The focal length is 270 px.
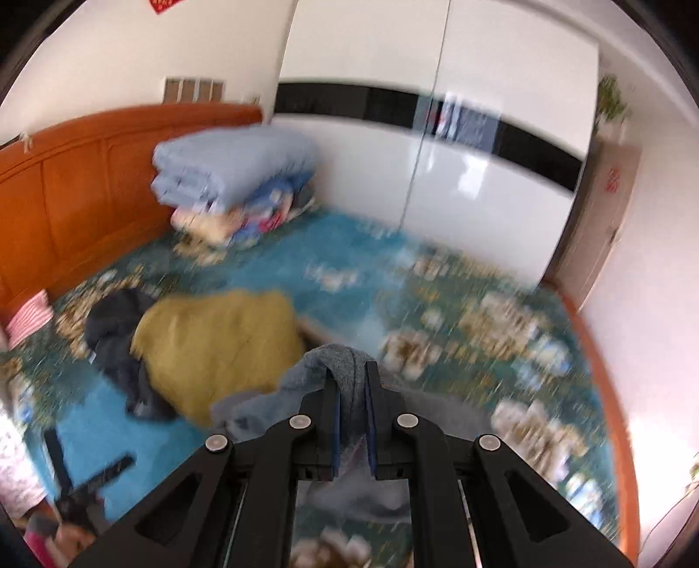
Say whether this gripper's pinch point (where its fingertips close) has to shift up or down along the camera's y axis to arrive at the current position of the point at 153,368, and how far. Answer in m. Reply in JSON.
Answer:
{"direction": "down", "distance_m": 0.105}

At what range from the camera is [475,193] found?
4.322 feet

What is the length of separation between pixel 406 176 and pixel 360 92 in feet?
1.931

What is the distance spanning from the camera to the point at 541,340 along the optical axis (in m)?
0.828

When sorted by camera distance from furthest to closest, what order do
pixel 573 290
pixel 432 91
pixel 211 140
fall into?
1. pixel 573 290
2. pixel 432 91
3. pixel 211 140

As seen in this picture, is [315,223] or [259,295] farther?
[315,223]

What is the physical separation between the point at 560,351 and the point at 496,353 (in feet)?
1.184

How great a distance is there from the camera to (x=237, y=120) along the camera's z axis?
1.121 metres

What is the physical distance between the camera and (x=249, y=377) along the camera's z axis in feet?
1.510

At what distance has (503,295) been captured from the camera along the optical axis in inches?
41.60

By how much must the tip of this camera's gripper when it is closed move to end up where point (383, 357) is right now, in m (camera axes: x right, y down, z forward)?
(0.090, 0.111, 0.547)

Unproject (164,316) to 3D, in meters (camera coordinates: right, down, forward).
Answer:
(-0.383, 0.034, 0.467)

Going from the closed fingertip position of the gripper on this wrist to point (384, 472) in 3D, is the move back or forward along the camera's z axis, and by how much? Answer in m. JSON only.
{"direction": "back", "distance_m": 0.061}

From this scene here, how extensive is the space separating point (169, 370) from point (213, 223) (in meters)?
0.684

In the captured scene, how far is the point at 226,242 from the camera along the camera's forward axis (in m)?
0.975

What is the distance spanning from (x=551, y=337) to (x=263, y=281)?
1.131 metres

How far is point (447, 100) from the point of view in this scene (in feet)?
3.559

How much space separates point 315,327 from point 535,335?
32.91 inches

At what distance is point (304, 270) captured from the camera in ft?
3.122

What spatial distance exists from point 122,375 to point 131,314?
0.153m

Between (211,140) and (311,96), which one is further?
(311,96)

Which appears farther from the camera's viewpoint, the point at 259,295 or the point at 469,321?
the point at 469,321

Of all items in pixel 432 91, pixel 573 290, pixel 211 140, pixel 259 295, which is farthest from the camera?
pixel 573 290

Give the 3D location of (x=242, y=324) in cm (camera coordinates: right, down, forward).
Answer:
(-20.8, 5.0, 50.2)

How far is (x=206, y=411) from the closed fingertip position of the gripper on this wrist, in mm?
438

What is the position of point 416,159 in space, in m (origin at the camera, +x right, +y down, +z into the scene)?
(0.387, -0.797, 1.343)

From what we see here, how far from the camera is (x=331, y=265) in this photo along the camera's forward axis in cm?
100.8
